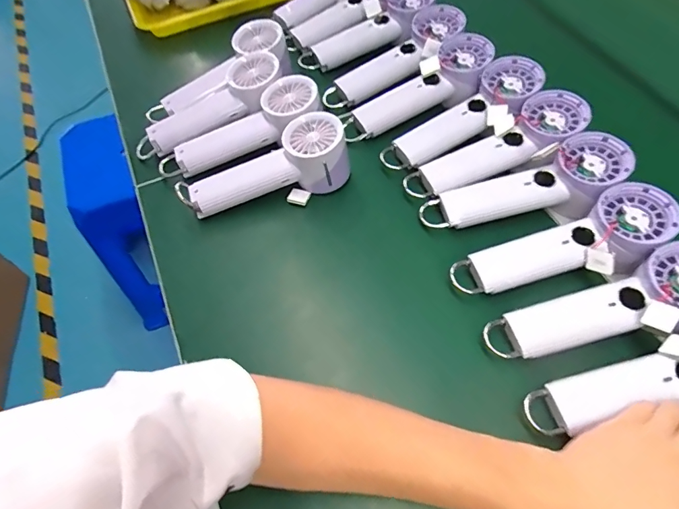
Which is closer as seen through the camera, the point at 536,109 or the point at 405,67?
the point at 536,109

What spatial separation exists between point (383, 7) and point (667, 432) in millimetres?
551

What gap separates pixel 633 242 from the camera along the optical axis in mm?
371

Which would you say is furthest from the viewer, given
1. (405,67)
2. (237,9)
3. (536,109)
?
(237,9)

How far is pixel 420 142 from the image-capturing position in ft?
1.542

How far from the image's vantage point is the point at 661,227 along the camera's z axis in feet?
1.242

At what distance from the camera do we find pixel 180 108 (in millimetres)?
496

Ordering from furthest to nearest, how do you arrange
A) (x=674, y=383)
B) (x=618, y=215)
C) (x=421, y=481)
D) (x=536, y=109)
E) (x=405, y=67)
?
(x=405, y=67) → (x=536, y=109) → (x=618, y=215) → (x=674, y=383) → (x=421, y=481)

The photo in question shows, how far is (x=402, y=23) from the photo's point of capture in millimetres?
565

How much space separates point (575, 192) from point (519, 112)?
0.105m

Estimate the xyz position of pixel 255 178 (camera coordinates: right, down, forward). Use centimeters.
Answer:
(-8.9, -8.1, 44.3)

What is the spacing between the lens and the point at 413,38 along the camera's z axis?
53.8cm

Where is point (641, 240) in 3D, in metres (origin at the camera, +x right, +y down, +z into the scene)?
(0.259, -0.013, 0.371)

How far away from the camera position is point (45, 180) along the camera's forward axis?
1.338 metres

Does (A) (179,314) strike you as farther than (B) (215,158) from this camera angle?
No

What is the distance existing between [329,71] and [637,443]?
518 millimetres

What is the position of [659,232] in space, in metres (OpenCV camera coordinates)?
(0.277, -0.019, 0.374)

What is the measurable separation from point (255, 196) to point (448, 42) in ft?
0.982

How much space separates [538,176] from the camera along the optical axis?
0.428 metres

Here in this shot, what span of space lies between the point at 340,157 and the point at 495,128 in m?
0.174

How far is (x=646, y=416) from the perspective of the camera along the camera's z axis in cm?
29.9

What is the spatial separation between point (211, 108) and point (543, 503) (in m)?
0.476

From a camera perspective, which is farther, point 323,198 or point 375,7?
point 375,7
